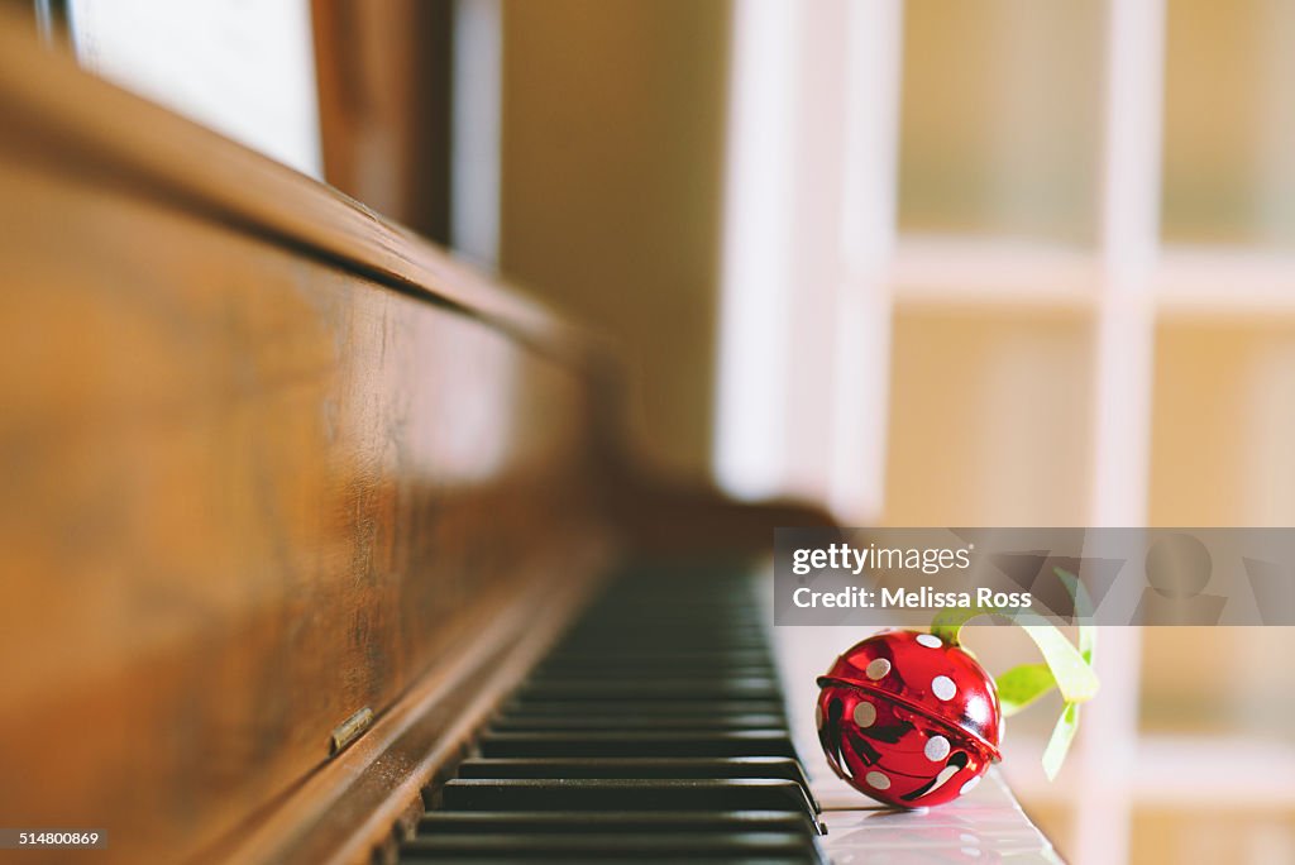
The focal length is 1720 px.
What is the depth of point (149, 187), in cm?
32.7
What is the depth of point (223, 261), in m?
0.354
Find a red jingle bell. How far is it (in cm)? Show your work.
Position in the image: (908, 718)
Edge pixels: (818, 683), (999, 755)
Apparent span = √((999 − 818)² + (755 − 683)²) = 195 px
Actual span ≈ 4.9 cm
Distance = focal length × actual span / apparent span = 1720 × 4.9 / 195 = 43.2 cm
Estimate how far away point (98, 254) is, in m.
0.317
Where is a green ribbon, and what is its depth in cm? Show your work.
Position in the image: (1045, 673)
Edge pixels: (1002, 608), (1074, 739)
Apparent span = √((1074 − 1002)² + (739 − 608)²) = 149 px
Actual span ≈ 3.9 cm
Distance = focal length × actual span / apparent span = 1720 × 3.9 / 149 = 45.0 cm
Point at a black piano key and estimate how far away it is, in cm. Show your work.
Position in the image: (615, 822)
Edge pixels: (421, 822), (817, 826)
Apparent span = √((817 − 421)² + (826 − 822)²) = 396 px
Actual span ≈ 9.3 cm
Distance = focal length × actual span / apparent span = 1720 × 9.3 / 396 = 40.4 cm
